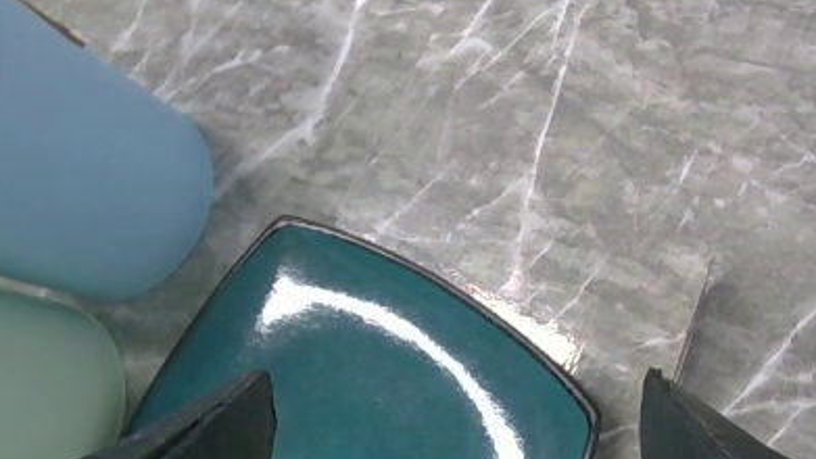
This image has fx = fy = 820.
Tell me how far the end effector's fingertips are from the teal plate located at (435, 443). 18.7 centimeters
